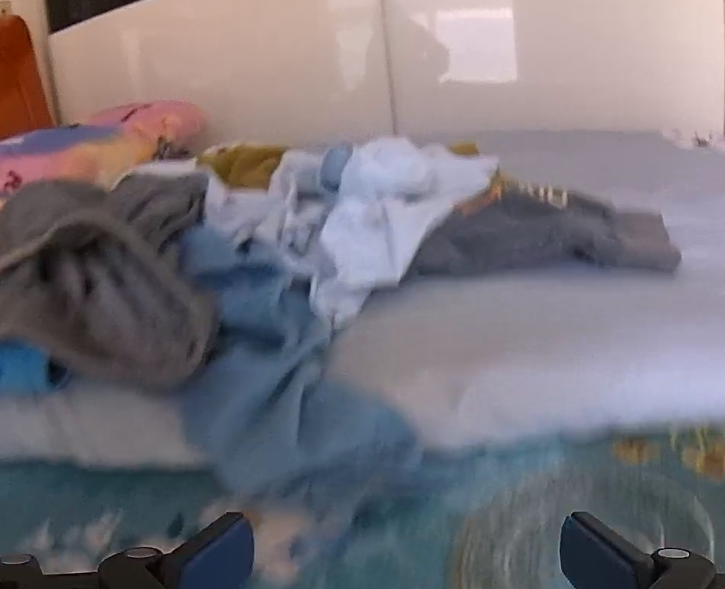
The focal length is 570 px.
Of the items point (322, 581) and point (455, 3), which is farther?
point (455, 3)

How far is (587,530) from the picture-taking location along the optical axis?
0.106 m

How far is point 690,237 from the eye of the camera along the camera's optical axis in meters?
0.475

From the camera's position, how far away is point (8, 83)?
4.039ft

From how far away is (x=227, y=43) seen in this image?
1548 millimetres

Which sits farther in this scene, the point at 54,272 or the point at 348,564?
the point at 54,272

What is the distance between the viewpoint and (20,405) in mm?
378

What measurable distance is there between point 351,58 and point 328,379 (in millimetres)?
1407

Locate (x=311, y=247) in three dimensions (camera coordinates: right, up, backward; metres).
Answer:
(-0.042, 0.040, -0.479)

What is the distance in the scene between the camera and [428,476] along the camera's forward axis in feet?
1.057

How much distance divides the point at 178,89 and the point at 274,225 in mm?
1341

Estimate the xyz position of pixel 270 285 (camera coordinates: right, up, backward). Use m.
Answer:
(-0.059, 0.007, -0.370)

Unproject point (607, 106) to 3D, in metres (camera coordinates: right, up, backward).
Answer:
(0.699, 0.580, -1.522)

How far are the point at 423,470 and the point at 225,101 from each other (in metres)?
1.525

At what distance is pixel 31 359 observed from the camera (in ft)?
1.172

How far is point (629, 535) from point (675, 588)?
0.226 meters

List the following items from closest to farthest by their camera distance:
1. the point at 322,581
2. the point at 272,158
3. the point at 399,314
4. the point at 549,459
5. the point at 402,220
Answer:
the point at 322,581 < the point at 549,459 < the point at 399,314 < the point at 402,220 < the point at 272,158

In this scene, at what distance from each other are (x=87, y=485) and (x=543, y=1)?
159.8 cm

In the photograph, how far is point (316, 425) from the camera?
317mm

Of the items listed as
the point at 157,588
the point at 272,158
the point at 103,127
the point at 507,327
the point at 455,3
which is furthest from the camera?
the point at 455,3

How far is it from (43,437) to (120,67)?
154.6 centimetres

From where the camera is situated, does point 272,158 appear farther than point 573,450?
Yes

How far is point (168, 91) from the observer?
1609mm
